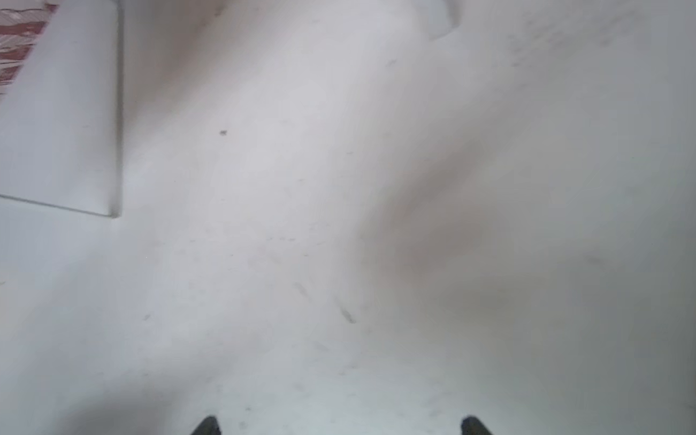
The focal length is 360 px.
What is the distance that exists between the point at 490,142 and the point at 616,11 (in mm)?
62

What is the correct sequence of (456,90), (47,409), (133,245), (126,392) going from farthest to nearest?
(47,409) → (133,245) → (126,392) → (456,90)

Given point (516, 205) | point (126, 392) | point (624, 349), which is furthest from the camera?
point (126, 392)

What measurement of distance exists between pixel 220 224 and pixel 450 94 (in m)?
0.16

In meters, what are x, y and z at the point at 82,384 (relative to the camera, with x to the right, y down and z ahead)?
(-0.219, 0.129, 0.289)

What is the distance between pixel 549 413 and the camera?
5.17 inches

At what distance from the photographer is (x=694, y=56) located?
128 millimetres

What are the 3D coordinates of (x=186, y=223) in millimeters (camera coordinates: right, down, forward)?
(-114, 4, 253)

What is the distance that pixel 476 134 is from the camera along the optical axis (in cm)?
16.2

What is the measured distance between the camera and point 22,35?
0.48 metres

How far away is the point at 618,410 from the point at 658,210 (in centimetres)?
6.6

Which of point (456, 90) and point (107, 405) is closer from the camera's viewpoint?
point (456, 90)

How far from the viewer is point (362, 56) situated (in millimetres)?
200

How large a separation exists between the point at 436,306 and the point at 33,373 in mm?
396

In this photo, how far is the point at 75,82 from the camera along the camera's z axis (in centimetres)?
38.3

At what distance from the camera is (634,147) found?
132mm

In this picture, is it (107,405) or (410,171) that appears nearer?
(410,171)

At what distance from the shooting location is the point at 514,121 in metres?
0.15

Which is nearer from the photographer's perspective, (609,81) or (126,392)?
(609,81)

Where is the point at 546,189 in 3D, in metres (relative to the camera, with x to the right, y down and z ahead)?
(0.078, -0.010, 0.144)

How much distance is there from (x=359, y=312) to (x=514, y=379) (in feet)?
0.23

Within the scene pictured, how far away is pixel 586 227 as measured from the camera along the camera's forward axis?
0.444ft

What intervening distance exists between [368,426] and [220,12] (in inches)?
10.91
